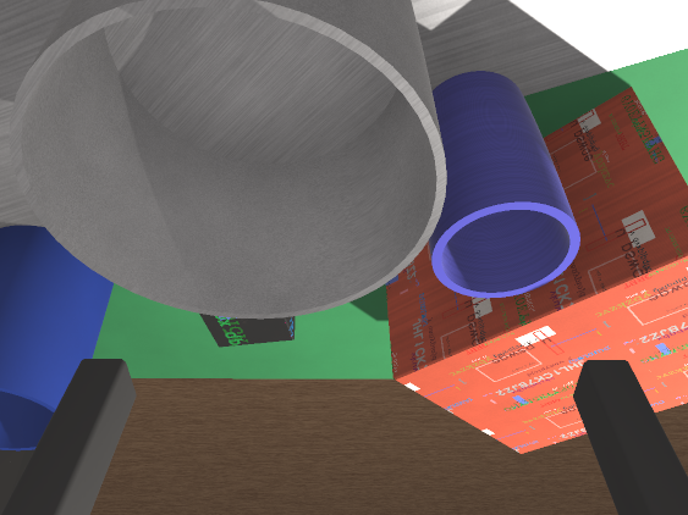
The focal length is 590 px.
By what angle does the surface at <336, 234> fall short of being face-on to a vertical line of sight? Approx. 89°
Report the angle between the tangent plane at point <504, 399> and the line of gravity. Approx. 90°
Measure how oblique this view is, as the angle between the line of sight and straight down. Approx. 49°
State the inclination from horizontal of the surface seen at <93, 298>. Approx. 90°
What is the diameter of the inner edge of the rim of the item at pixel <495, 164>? Approx. 4.6 cm
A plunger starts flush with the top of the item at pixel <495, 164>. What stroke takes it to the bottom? Approx. 7.4 cm
